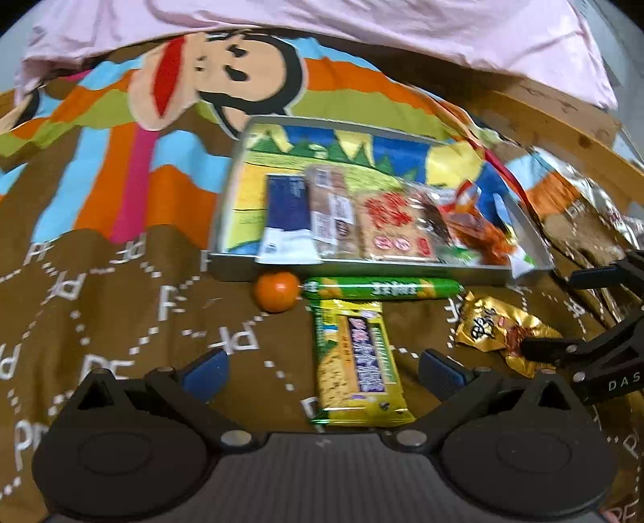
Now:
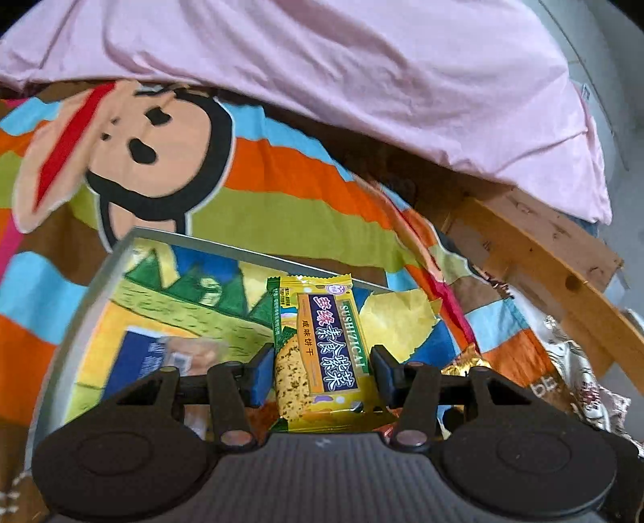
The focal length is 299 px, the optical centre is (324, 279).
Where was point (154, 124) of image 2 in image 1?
[237, 56]
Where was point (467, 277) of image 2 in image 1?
[501, 143]
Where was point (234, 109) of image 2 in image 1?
[292, 41]
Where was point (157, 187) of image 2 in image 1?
[256, 94]
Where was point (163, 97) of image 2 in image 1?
[233, 39]
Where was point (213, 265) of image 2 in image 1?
[315, 136]
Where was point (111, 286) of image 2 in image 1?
[243, 155]
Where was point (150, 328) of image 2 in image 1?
[284, 172]
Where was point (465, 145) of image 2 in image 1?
[477, 48]
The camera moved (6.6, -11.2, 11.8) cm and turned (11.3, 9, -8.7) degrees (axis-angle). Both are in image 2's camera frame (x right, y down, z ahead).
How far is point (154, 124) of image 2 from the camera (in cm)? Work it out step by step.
In image 1: (237, 56)
Lens distortion: too large to triangulate
Depth: about 30.7 cm
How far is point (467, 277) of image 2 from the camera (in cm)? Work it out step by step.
In image 1: (501, 143)
Lens distortion: too large to triangulate
Depth: about 42.8 cm
